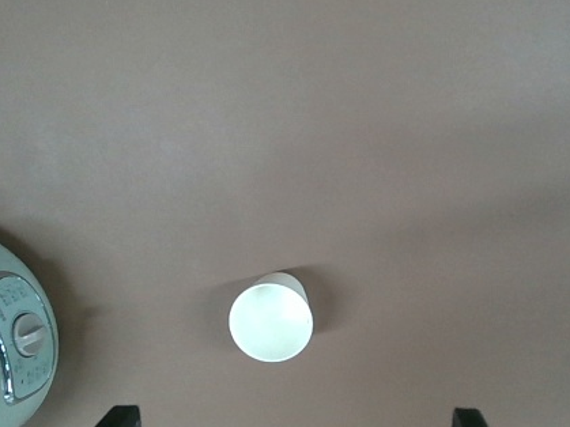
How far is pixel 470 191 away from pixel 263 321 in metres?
0.25

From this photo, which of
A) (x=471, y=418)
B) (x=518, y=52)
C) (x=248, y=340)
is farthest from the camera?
(x=518, y=52)

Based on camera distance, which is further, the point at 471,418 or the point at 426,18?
the point at 426,18

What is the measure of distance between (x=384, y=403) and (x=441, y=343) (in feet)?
0.31

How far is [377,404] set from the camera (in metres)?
0.58

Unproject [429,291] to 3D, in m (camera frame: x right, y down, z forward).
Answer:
(0.156, 0.085, 0.556)

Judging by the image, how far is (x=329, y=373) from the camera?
578 millimetres

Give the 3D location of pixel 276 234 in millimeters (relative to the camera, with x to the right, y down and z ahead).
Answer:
(-8, 23, 560)

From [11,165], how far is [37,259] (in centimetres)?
10.1

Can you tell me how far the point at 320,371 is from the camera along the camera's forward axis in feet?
1.90

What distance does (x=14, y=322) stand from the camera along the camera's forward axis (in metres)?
0.50

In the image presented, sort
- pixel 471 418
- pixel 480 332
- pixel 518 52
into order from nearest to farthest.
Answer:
pixel 471 418
pixel 518 52
pixel 480 332

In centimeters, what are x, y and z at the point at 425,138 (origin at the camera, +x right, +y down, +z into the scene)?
(14.4, -7.7, 53.5)

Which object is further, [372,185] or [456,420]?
[372,185]

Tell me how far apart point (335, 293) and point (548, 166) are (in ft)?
0.85

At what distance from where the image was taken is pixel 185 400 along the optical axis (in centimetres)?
59.5

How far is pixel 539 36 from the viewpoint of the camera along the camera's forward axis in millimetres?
512

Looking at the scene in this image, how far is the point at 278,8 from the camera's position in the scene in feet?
1.74

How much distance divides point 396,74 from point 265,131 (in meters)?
0.14

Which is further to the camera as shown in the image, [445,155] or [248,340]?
[445,155]

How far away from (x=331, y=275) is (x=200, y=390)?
0.20m

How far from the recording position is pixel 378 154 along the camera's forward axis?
541mm

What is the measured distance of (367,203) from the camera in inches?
21.59
